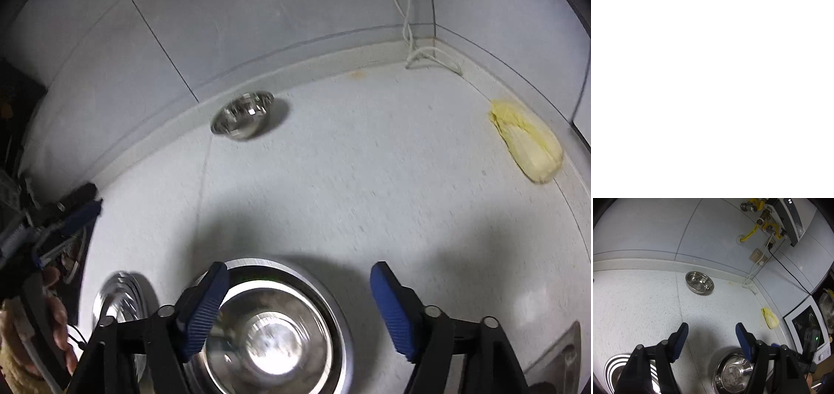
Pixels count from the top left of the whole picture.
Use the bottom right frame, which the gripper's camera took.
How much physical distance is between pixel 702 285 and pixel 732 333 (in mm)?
239

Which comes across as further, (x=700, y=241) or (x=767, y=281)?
(x=767, y=281)

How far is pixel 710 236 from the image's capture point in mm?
332

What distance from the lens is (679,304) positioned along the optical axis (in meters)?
0.302

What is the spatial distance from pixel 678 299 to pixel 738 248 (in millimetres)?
387

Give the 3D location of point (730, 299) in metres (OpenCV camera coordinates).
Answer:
(0.089, -0.003, 0.460)

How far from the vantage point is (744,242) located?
1.313 feet

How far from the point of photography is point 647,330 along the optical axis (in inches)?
7.66

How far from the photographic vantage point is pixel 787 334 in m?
0.408

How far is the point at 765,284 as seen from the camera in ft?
1.882

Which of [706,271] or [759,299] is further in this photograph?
[759,299]

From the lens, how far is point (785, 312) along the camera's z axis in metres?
0.439

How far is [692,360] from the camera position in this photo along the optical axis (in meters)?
0.203

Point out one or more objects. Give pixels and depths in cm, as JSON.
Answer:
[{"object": "small bowl", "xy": [699, 282], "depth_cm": 40.9}]

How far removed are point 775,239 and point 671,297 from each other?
2.231 feet

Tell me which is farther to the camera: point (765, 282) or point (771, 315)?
point (765, 282)

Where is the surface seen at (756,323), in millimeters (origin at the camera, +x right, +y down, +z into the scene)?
(235, 123, 442)

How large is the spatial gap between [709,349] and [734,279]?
477mm
